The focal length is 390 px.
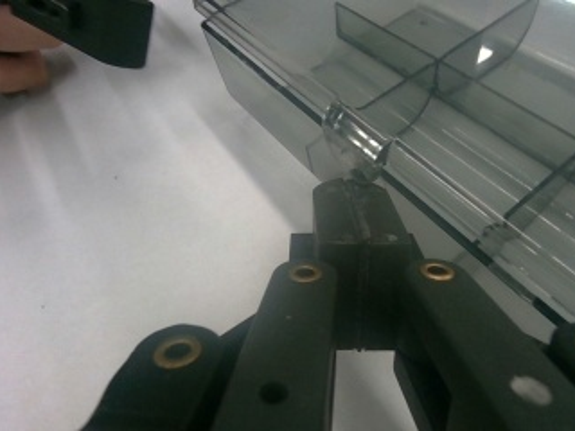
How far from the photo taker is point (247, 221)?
0.148m

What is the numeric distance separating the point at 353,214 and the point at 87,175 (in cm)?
13.7

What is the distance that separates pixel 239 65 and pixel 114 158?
81 millimetres

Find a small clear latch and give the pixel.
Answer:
(353,149)

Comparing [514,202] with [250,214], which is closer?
[514,202]

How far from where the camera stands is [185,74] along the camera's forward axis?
0.206 m

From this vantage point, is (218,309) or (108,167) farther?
(108,167)

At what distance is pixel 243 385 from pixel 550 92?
6.66 inches

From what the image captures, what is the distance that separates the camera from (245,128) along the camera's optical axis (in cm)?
17.6

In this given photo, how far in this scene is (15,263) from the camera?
0.517ft

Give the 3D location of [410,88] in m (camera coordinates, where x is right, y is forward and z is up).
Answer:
(0.047, 0.147, 0.049)

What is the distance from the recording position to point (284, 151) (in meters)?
0.164

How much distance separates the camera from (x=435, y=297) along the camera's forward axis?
0.062 metres

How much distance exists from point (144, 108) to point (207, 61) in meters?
0.042

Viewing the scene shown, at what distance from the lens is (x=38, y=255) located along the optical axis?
15.7 centimetres

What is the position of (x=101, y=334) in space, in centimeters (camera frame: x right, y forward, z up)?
(-6.1, 13.4, -3.9)

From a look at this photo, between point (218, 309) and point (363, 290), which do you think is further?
point (218, 309)

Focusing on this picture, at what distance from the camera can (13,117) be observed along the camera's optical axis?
0.211 meters
